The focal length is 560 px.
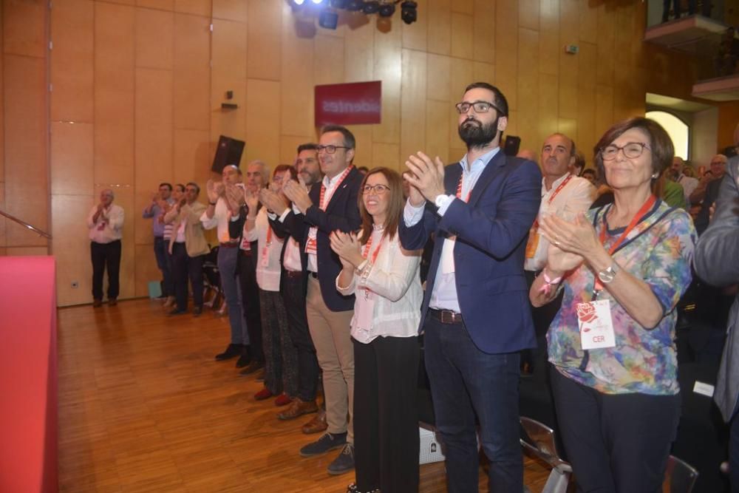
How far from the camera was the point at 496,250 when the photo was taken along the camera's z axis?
170 centimetres

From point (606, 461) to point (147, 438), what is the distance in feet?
8.58

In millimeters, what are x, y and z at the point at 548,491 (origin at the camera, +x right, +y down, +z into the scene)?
(679, 927, 2113)

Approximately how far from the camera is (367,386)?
2389 millimetres

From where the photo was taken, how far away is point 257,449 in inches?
122

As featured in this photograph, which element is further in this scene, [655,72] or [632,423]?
[655,72]

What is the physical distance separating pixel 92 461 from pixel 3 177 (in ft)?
19.2

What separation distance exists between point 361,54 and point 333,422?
7.50 m

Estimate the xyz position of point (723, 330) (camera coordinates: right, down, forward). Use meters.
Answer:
(1.99, 0.47, 3.13)

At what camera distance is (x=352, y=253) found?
7.65 ft

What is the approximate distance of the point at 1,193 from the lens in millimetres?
7273

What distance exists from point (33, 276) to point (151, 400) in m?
1.74

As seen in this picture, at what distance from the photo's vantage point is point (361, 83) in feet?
29.1

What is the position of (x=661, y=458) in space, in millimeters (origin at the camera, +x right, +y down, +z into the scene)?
(790, 575, 1511)

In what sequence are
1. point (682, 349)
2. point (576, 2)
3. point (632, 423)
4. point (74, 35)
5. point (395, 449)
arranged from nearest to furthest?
1. point (632, 423)
2. point (395, 449)
3. point (682, 349)
4. point (74, 35)
5. point (576, 2)

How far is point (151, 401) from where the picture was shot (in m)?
3.84

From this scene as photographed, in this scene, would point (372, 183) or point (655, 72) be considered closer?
point (372, 183)

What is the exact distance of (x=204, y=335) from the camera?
5.71 m

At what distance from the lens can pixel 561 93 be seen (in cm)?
1136

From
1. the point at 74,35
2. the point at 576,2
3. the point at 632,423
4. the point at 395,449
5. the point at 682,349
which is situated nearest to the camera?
the point at 632,423

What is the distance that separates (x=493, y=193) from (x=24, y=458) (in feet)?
4.85

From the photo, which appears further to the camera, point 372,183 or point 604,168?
point 372,183

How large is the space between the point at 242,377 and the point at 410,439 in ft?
7.86
